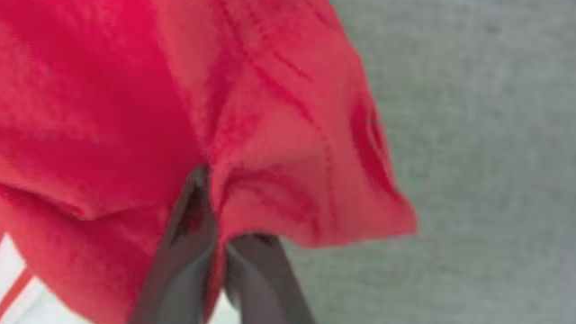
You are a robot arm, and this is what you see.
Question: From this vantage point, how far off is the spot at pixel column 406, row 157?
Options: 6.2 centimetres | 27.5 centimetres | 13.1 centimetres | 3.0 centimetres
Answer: 13.1 centimetres

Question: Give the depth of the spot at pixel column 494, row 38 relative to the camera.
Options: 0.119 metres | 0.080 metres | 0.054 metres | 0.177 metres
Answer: 0.119 metres

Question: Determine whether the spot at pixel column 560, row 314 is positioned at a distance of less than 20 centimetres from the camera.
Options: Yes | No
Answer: Yes

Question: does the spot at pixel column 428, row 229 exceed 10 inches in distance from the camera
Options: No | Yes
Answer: No

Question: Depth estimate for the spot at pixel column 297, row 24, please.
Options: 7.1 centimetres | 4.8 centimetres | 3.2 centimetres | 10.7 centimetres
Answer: 10.7 centimetres

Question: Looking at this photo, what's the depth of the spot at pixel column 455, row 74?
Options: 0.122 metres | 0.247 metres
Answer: 0.122 metres

